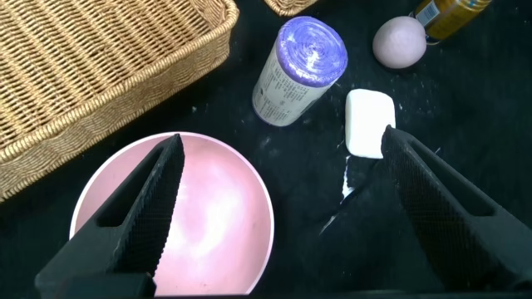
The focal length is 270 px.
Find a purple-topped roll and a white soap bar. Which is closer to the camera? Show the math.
Purple-topped roll: pixel (305, 66), depth ≈ 21.7 cm
White soap bar: pixel (370, 109), depth ≈ 33.4 cm
Depths: 21.7 < 33.4
Closer: purple-topped roll
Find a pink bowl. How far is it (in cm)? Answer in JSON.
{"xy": [217, 250], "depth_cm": 26.7}
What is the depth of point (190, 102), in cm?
30.6
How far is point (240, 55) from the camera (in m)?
0.336
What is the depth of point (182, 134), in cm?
22.4
